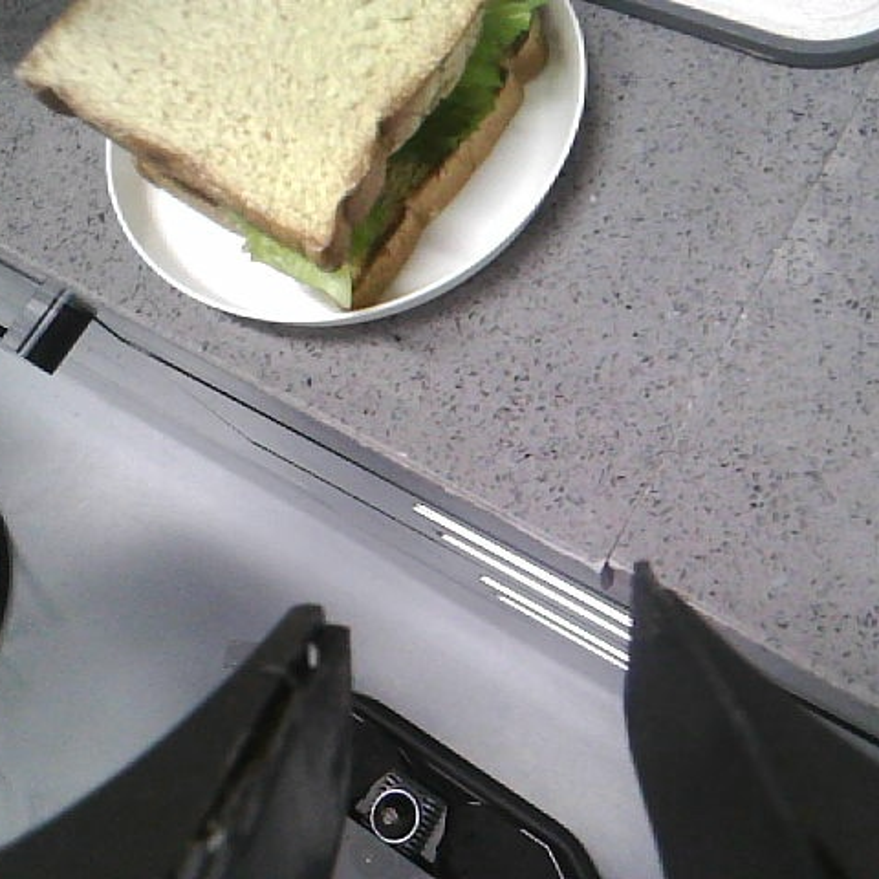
Question: From the camera's view, to catch the bread at (253, 81) before it topples sideways into the lettuce at (467, 105), put the support on its left or right side?
Answer: right

Question: From the camera's view, which side of the bread at (253, 81) should you push, left or right, to slide it toward the lettuce at (467, 105)?
Answer: left

